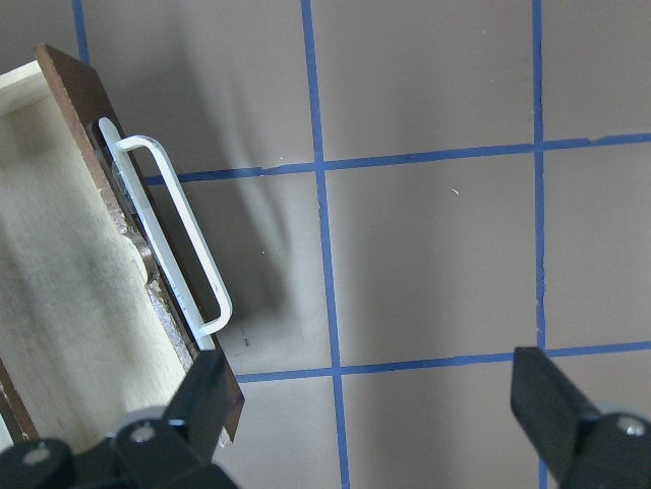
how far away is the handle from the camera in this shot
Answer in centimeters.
The camera is 36.5cm from the handle.
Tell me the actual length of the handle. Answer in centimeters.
It comes to about 16.7cm.
